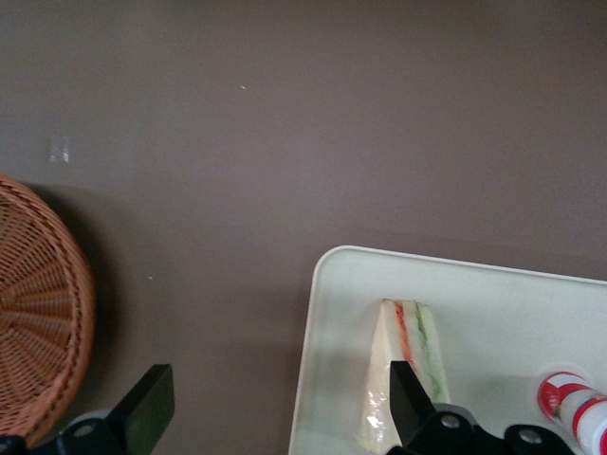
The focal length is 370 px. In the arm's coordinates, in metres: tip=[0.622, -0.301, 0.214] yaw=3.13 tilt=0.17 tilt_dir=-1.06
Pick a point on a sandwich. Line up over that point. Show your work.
Sandwich: pixel (403, 346)
Spot straight below the gripper: (310, 282)
Error right in the picture: about 0.084 m
Error up in the picture: about -0.050 m
Picture right, in the arm's axes = (cos(yaw), sin(yaw)) = (cos(3.13), sin(3.13)) = (-1.000, 0.012)
Picture up, in the arm's axes = (-sin(yaw), cos(yaw)) = (-0.012, -1.000)
Move = error right * picture right + error up * picture up = 0.084 * (-1.000, 0.012) + (-0.050) * (-0.012, -1.000) = (-0.083, 0.051) m
Goal = tip + move = (0.622, -0.301) + (-0.083, 0.051) = (0.539, -0.250) m
Distance to move = sqrt((-0.083)^2 + 0.051^2) = 0.097 m
Lined up already (within 0.02 m)? 0.097 >= 0.02, so no
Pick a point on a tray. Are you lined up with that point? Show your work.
Tray: pixel (503, 303)
Spot straight below the gripper: (310, 282)
Error right in the picture: about 0.185 m
Error up in the picture: about -0.021 m
Picture right, in the arm's axes = (cos(yaw), sin(yaw)) = (cos(3.13), sin(3.13)) = (-1.000, 0.012)
Picture up, in the arm's axes = (-sin(yaw), cos(yaw)) = (-0.012, -1.000)
Move = error right * picture right + error up * picture up = 0.185 * (-1.000, 0.012) + (-0.021) * (-0.012, -1.000) = (-0.185, 0.023) m
Goal = tip + move = (0.622, -0.301) + (-0.185, 0.023) = (0.437, -0.278) m
Distance to move = sqrt((-0.185)^2 + 0.023^2) = 0.186 m
Lined up (within 0.02 m)? 0.186 >= 0.02, so no
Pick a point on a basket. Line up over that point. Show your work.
Basket: pixel (38, 314)
Spot straight below the gripper: (310, 282)
Error right in the picture: about -0.286 m
Error up in the picture: about -0.034 m
Picture right, in the arm's axes = (cos(yaw), sin(yaw)) = (cos(3.13), sin(3.13)) = (-1.000, 0.012)
Picture up, in the arm's axes = (-sin(yaw), cos(yaw)) = (-0.012, -1.000)
Move = error right * picture right + error up * picture up = -0.286 * (-1.000, 0.012) + (-0.034) * (-0.012, -1.000) = (0.286, 0.031) m
Goal = tip + move = (0.622, -0.301) + (0.286, 0.031) = (0.908, -0.270) m
Distance to move = sqrt(0.286^2 + 0.031^2) = 0.288 m
Lined up already (within 0.02 m)? 0.288 >= 0.02, so no
